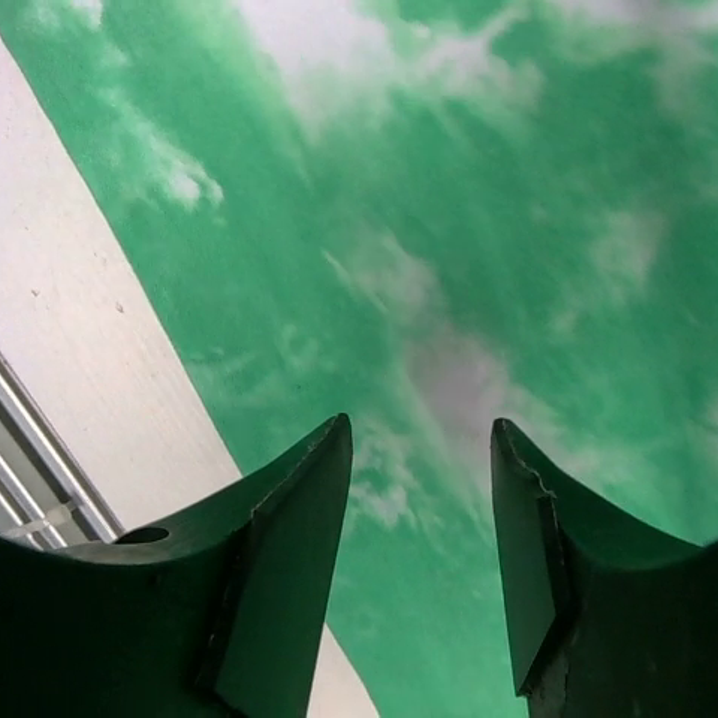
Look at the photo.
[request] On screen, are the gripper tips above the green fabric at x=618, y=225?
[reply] no
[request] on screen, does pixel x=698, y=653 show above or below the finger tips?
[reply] below
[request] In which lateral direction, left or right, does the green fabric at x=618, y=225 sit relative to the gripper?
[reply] right
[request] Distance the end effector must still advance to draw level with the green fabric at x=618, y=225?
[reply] roughly 1.5 in
